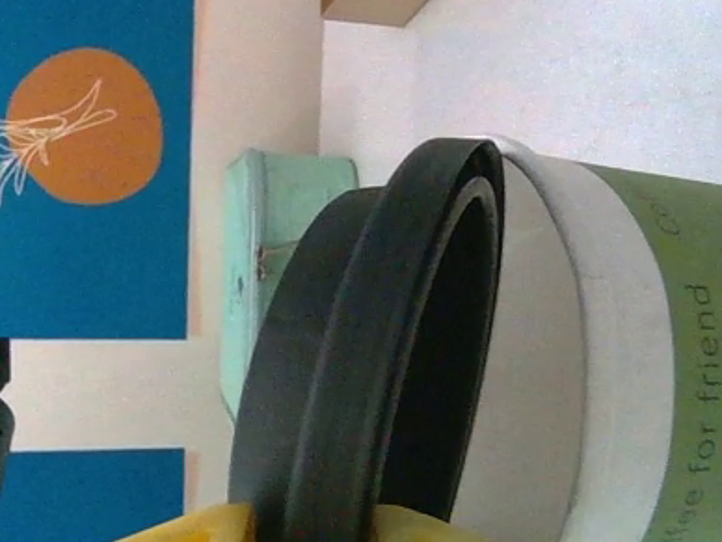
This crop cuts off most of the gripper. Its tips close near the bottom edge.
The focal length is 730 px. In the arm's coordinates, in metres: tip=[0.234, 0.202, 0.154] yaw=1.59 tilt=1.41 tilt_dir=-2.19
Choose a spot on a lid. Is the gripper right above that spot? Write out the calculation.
Lid: at (347, 446)
Where the gripper would land: (602, 528)
Offset right in the picture: about 0.018 m (measured parallel to the ground, though from here the point appears left of the landing spot)
Offset up in the picture: about 0.014 m
Picture right, in the arm's axes = (cos(yaw), sin(yaw)) = (cos(1.59), sin(1.59)) = (-0.019, 1.000)
Picture up, in the arm's axes = (-sin(yaw), cos(yaw)) = (-1.000, -0.019)
Move = offset right * picture right + offset up * picture up = 0.018 * (-0.019, 1.000) + 0.014 * (-1.000, -0.019) = (-0.014, 0.018) m
New position = tip + move = (0.234, 0.202) + (-0.014, 0.018) = (0.220, 0.220) m
Distance to move = sqrt((-0.014)^2 + 0.018^2) = 0.023 m
Lined up (within 0.02 m)? 0.023 >= 0.02, so no
